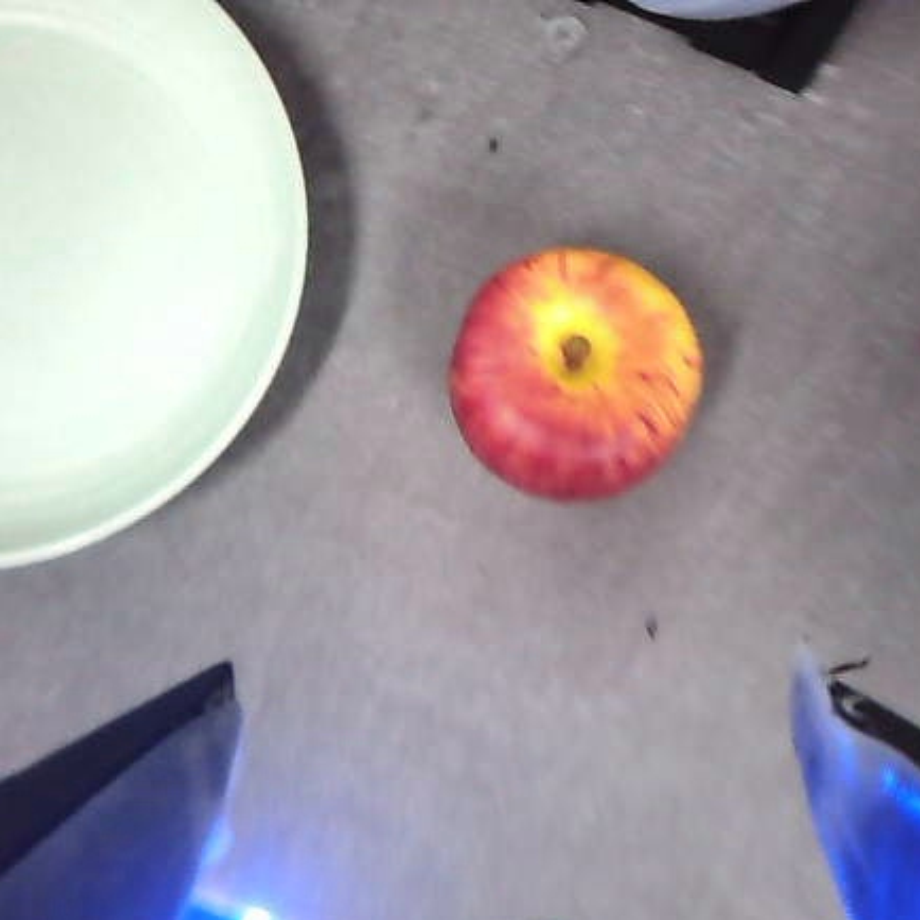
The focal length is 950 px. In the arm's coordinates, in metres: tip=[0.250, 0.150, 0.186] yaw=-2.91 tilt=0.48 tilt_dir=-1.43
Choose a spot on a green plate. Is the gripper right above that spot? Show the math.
Green plate: pixel (43, 278)
Spot straight below the gripper: (491, 641)
Offset right in the image: about -0.143 m
Offset up in the image: about 0.113 m
Image right, in the arm's axes = (cos(yaw), sin(yaw)) = (cos(-2.91), sin(-2.91)) = (-0.973, -0.230)
Image up, in the arm's axes = (-sin(yaw), cos(yaw)) = (0.230, -0.973)
Move = offset right * image right + offset up * image up = -0.143 * (-0.973, -0.230) + 0.113 * (0.230, -0.973) = (0.165, -0.077) m
New position = tip + move = (0.250, 0.150) + (0.165, -0.077) = (0.415, 0.073) m
Length of the move = sqrt(0.165^2 + (-0.077)^2) = 0.182 m
Lined up (within 0.02 m)? 0.182 >= 0.02, so no
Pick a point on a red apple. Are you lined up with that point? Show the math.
Red apple: pixel (575, 372)
Spot straight below the gripper: (491, 641)
Offset right in the image: about 0.020 m
Offset up in the image: about 0.074 m
Image right, in the arm's axes = (cos(yaw), sin(yaw)) = (cos(-2.91), sin(-2.91)) = (-0.973, -0.230)
Image up, in the arm's axes = (-sin(yaw), cos(yaw)) = (0.230, -0.973)
Move = offset right * image right + offset up * image up = 0.020 * (-0.973, -0.230) + 0.074 * (0.230, -0.973) = (-0.002, -0.077) m
New position = tip + move = (0.250, 0.150) + (-0.002, -0.077) = (0.248, 0.073) m
Length of the move = sqrt((-0.002)^2 + (-0.077)^2) = 0.077 m
Lined up (within 0.02 m)? 0.077 >= 0.02, so no
